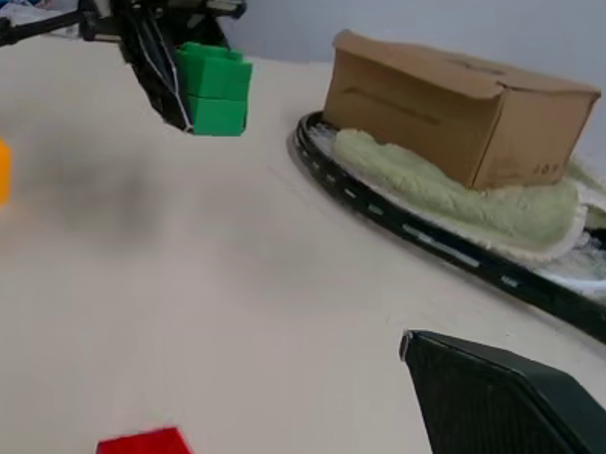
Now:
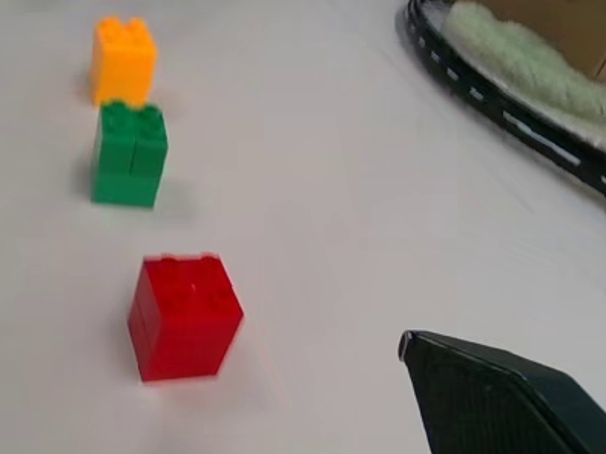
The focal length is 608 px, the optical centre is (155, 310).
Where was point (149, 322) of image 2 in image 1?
out of view
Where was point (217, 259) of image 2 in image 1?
[175, 432]
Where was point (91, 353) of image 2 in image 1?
out of view
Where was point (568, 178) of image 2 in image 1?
[473, 280]
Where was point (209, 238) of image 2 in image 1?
[155, 394]
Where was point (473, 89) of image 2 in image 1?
[371, 206]
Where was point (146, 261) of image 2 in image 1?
[101, 443]
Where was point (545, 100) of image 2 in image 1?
[435, 210]
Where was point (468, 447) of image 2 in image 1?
on the gripper
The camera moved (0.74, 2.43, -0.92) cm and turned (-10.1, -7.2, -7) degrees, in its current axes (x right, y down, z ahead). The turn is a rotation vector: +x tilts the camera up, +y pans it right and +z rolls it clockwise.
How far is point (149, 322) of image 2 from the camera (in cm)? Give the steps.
Same point in image 1: out of view, so can't triangulate
Depth ≈ 20.9 cm
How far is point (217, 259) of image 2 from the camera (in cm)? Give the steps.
Same point in image 1: (175, 432)
Lens distortion: small
Corrected for the turn = (175, 432) rotated by (10.1, 7.2, 7) degrees = (243, 330)
Shift in y = 330 − 259 = 71 px
Pixels from centre = 330 − 310 = 20 px
Depth = (focal length × move down − pixels from centre × move ahead) ÷ shift = (608 × 2.43 − 20 × (-0.92)) ÷ 71 = (1477.44 − (-18.4)) ÷ 71 = 1495.84 ÷ 71 = 21.1 cm
